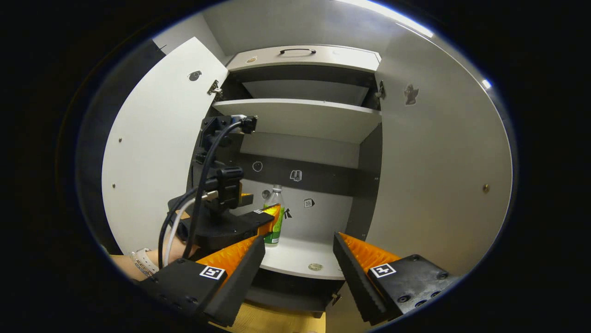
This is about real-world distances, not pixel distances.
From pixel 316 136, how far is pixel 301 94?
0.209m

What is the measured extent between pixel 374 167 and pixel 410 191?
0.177 meters

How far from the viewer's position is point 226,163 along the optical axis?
505mm

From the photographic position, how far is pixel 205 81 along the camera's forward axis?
0.935 ft

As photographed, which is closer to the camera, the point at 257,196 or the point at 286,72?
the point at 286,72

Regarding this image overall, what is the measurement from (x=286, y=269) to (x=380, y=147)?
38.1 centimetres

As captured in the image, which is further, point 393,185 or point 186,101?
point 186,101

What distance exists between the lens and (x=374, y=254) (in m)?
0.086

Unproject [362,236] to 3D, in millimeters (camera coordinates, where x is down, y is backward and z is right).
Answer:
(178, -295, 156)

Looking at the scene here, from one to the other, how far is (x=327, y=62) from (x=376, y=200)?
42.6cm

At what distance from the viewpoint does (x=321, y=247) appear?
1.351 feet

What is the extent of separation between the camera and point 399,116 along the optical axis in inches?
7.61

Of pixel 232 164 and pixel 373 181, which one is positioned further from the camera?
pixel 232 164

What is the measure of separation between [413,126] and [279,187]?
1.149 ft

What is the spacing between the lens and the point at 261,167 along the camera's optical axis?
54.6 centimetres

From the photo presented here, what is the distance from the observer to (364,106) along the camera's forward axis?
450 millimetres

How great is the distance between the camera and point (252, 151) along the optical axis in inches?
22.12

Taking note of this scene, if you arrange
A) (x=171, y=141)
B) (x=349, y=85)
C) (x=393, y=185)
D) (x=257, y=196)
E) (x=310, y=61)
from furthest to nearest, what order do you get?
1. (x=257, y=196)
2. (x=349, y=85)
3. (x=310, y=61)
4. (x=171, y=141)
5. (x=393, y=185)

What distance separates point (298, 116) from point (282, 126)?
0.354ft

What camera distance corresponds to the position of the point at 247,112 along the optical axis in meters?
0.401

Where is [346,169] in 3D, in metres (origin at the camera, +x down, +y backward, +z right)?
(-0.005, -0.501, 0.174)

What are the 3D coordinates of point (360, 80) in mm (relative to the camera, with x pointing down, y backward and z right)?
(-311, -346, 198)

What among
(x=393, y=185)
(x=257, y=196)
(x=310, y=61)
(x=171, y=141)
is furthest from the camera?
(x=257, y=196)
